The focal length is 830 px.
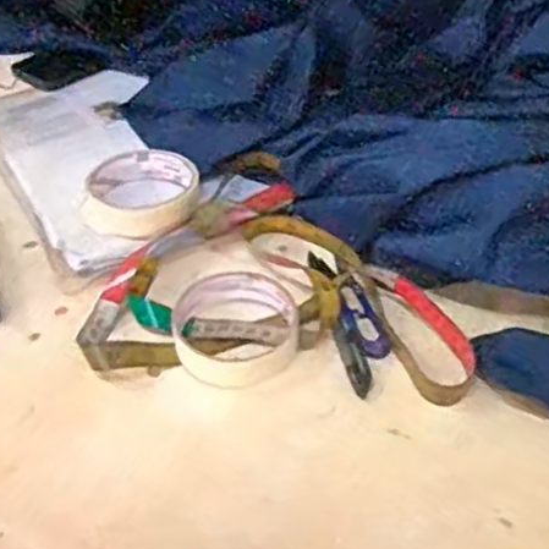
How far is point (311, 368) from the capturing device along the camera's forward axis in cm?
54.2

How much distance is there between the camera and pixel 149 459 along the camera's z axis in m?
0.494

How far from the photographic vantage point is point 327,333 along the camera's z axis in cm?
55.4

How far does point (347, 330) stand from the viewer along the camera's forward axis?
558mm

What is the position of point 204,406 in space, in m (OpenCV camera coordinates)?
(-0.044, 0.082, 0.523)

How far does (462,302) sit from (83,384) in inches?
10.22

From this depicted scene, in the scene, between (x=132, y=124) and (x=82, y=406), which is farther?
(x=132, y=124)

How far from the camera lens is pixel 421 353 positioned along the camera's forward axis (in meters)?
0.541

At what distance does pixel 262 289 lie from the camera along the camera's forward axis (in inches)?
22.80

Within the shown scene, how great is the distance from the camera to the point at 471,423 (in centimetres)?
50.4

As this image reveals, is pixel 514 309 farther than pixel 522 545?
Yes

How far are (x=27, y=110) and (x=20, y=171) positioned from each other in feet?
0.372

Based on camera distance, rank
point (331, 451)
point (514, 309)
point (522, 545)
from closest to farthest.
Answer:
point (522, 545) → point (331, 451) → point (514, 309)

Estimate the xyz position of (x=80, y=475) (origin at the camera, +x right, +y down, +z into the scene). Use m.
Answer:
(-0.113, 0.117, 0.490)

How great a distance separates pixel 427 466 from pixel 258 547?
0.109 metres

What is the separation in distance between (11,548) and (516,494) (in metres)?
0.280

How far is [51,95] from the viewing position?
32.25 inches

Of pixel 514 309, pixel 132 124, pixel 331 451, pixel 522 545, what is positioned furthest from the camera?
pixel 132 124

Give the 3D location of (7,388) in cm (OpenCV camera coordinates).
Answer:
(-17.5, 7.4, 54.7)

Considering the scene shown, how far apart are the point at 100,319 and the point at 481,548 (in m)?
0.286

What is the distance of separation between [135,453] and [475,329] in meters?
0.234

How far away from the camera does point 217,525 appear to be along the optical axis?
460 millimetres

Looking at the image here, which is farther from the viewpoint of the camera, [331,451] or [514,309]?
[514,309]
